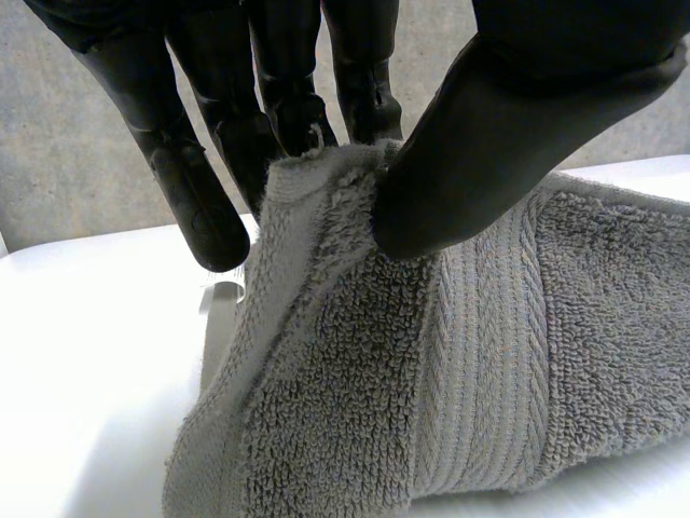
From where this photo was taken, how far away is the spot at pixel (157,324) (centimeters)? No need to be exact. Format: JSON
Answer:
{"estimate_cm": 36}
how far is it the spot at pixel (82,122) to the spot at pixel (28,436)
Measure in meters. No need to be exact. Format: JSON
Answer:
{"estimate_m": 0.45}
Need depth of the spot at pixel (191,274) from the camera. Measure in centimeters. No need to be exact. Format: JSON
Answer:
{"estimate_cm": 45}
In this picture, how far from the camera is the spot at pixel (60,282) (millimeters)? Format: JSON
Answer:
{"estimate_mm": 449}
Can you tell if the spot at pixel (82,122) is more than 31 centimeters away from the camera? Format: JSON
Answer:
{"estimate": true}
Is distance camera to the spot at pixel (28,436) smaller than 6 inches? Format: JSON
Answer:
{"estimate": false}
